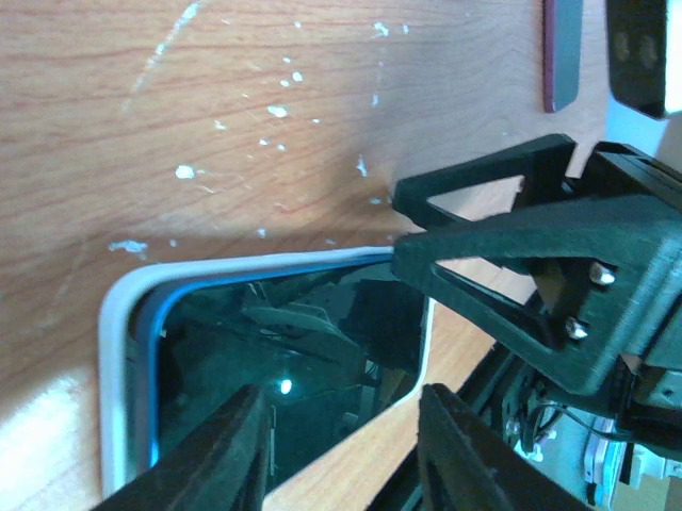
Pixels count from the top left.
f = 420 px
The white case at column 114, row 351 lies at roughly 11 centimeters from the camera.
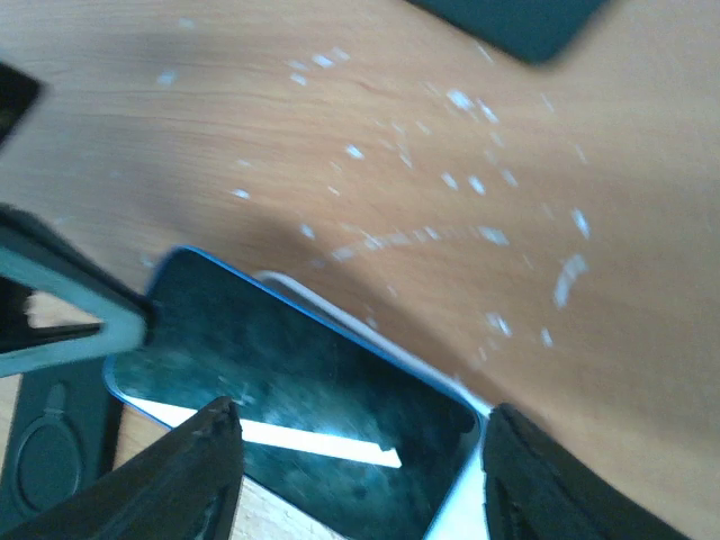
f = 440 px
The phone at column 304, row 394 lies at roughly 18 centimeters from the camera.
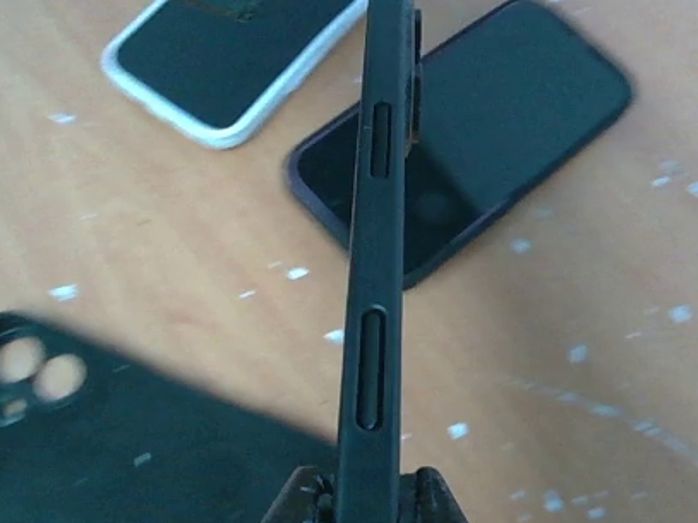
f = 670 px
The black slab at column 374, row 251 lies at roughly 10 centimeters from the camera.
